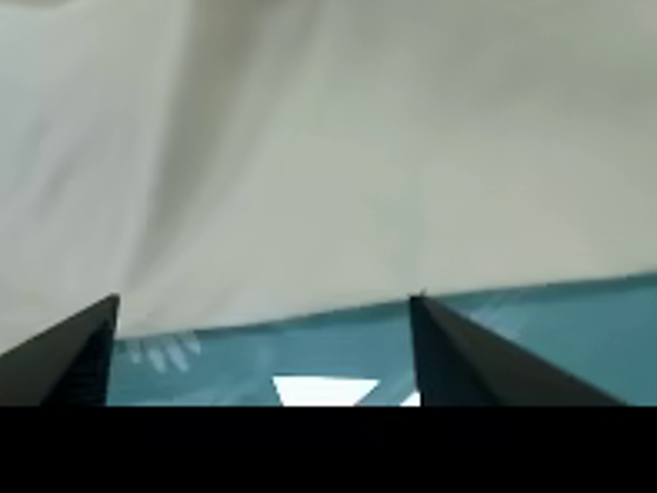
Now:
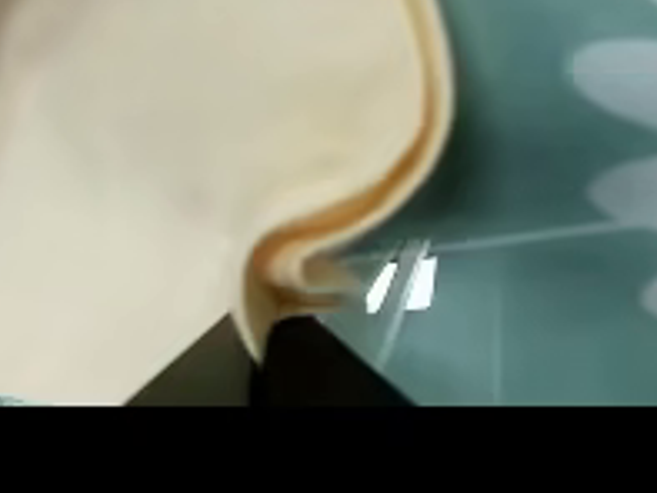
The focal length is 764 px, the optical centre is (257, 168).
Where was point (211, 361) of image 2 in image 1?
on the gripper
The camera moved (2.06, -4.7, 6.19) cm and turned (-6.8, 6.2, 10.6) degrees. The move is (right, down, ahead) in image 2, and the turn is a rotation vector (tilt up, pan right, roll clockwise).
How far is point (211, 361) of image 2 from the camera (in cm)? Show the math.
Match in image 1: it moves with the camera, so can't triangulate
Depth ≈ 14.9 cm
